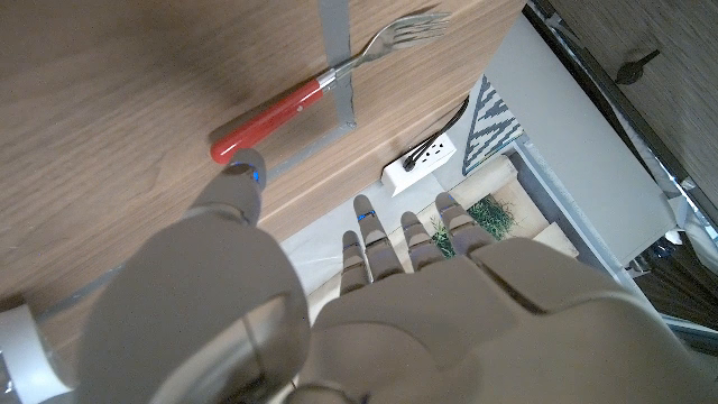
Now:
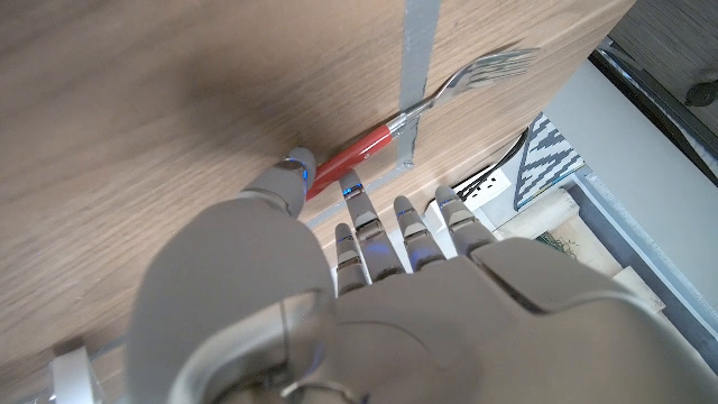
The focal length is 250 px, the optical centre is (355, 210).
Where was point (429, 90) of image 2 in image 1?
[355, 47]
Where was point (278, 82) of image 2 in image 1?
[196, 26]
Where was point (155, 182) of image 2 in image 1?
[81, 122]
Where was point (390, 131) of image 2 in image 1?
[321, 87]
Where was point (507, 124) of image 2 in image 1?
[447, 89]
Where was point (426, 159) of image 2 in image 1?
[370, 120]
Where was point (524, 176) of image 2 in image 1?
[472, 144]
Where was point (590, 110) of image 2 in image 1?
[539, 85]
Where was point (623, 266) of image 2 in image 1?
[549, 222]
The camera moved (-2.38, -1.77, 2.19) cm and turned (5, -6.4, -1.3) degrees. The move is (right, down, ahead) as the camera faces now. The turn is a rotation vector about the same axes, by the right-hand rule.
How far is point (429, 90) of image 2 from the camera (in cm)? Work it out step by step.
Same point in image 1: (355, 47)
Lens distortion: small, but non-square pixels can throw off triangulation
Depth by eye ~ 15.3 cm
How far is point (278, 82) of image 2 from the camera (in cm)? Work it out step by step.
Same point in image 1: (196, 26)
Lens distortion: small, but non-square pixels can throw off triangulation
Depth by eye ~ 9.7 cm
